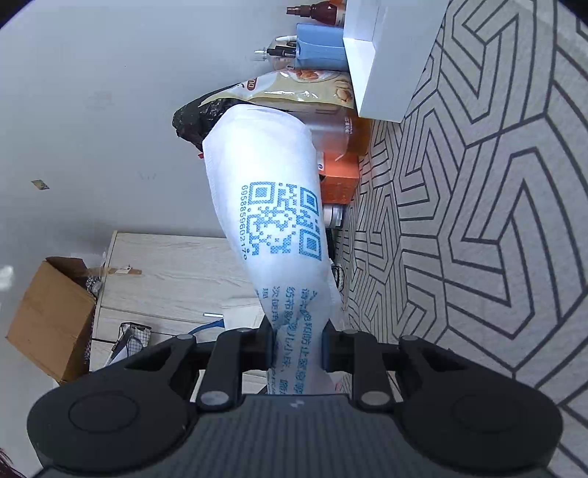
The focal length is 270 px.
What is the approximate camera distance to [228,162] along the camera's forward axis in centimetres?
12.1

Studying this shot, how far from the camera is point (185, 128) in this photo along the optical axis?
50.3cm

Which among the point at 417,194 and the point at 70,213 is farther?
the point at 70,213

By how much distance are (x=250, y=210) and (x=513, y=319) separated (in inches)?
4.96

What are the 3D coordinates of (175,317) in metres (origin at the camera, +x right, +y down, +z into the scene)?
(-0.498, 0.263, 1.050)

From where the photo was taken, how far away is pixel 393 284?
0.829 feet

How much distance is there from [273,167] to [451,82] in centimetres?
13.9

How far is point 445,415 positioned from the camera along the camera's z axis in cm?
4.4

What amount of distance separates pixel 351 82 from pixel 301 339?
0.346 m

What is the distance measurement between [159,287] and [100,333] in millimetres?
353

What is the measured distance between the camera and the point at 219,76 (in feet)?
1.498

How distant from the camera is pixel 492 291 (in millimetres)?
109

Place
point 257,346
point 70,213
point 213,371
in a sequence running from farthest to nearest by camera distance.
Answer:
point 70,213
point 257,346
point 213,371

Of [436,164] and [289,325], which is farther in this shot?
[436,164]

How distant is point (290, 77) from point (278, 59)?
85mm

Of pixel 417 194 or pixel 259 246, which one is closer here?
pixel 259 246

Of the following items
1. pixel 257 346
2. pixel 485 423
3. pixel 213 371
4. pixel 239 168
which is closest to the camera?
pixel 485 423

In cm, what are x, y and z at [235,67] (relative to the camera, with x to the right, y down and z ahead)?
(-11.7, -36.4, 43.5)

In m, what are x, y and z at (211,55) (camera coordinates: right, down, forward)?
(-0.161, -0.380, 0.405)

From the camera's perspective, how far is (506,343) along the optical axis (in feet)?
0.299

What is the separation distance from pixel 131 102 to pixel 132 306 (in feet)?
2.789

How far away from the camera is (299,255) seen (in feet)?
0.361

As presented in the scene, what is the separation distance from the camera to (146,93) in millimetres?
477
